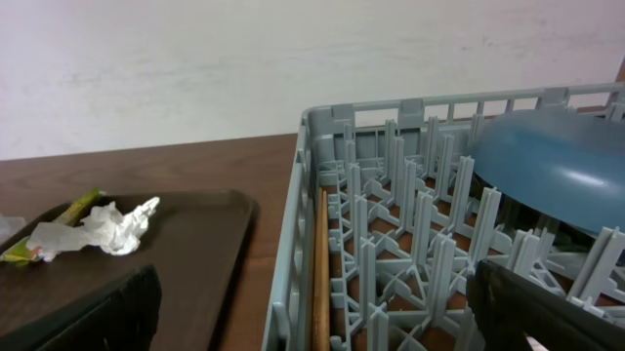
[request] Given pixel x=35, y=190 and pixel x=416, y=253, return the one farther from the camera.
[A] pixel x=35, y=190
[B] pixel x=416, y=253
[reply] A
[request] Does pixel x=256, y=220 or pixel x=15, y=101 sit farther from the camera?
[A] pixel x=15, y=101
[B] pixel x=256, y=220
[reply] A
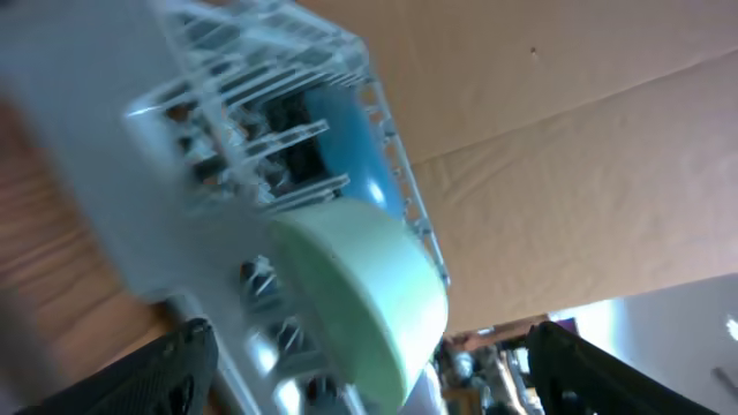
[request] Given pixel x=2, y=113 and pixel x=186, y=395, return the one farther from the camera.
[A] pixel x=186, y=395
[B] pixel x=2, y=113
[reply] B
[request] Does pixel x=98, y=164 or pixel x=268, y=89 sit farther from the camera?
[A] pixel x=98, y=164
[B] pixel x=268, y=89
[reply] B
